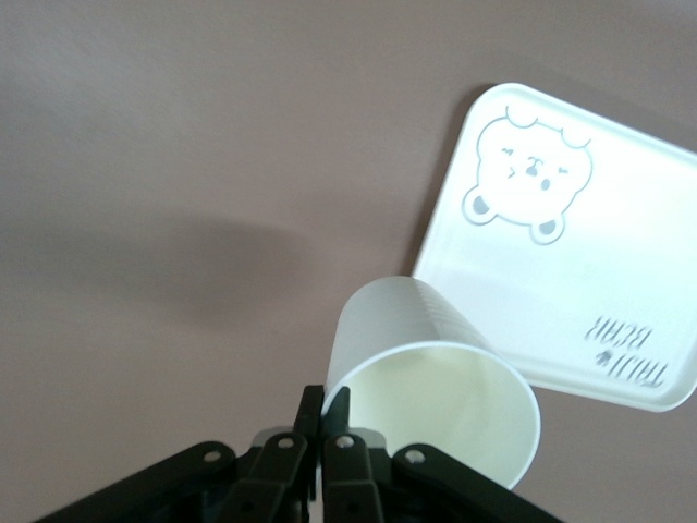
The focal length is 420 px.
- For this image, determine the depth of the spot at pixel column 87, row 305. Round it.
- 30 centimetres
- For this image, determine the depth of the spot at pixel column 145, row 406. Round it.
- 33 centimetres
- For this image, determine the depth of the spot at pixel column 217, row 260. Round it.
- 31 centimetres
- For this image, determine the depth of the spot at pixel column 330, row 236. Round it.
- 32 centimetres
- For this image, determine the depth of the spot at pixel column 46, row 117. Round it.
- 27 centimetres
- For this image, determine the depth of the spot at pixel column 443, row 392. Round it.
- 20 centimetres
